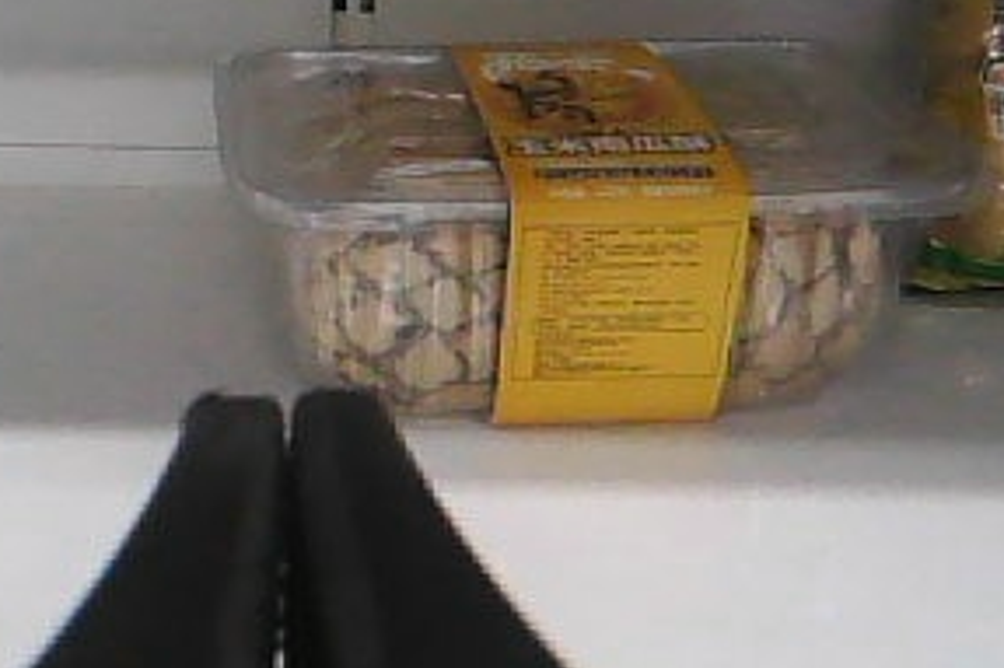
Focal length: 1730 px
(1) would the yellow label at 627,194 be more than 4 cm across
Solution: Yes
